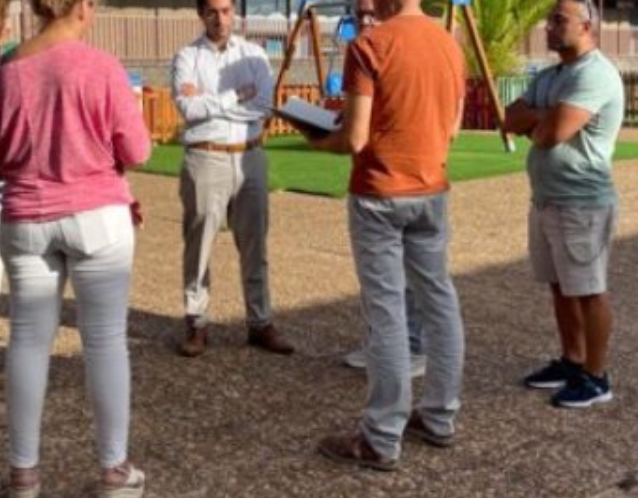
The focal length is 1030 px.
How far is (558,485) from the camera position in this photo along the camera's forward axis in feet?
10.9

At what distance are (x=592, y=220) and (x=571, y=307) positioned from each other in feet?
1.26

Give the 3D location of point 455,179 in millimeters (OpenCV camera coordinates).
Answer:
(1536, -788, 11647)

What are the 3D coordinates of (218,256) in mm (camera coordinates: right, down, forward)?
(-720, 52, 7369)

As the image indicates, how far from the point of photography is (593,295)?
13.3 feet

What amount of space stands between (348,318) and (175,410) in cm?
164

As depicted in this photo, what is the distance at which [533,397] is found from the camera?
4214 millimetres

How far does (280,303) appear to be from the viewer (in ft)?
19.3

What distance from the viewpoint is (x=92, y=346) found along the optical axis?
2997 millimetres

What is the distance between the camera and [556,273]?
4.14 m

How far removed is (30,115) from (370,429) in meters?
1.49

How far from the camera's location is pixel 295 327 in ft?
17.5

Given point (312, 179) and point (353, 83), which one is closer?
point (353, 83)

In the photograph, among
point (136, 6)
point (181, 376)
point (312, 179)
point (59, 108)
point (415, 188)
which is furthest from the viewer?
point (136, 6)

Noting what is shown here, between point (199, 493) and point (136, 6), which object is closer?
point (199, 493)

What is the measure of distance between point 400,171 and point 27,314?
1.26 m

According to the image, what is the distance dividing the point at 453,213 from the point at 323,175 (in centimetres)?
286

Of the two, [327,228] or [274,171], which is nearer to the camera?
[327,228]

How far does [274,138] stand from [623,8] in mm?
24296

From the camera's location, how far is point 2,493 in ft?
10.7

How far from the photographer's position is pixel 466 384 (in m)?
4.38

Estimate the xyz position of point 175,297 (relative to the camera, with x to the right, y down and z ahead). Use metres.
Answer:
(-0.84, 0.28, 6.03)

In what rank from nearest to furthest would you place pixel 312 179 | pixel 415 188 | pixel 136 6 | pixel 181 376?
pixel 415 188 < pixel 181 376 < pixel 312 179 < pixel 136 6
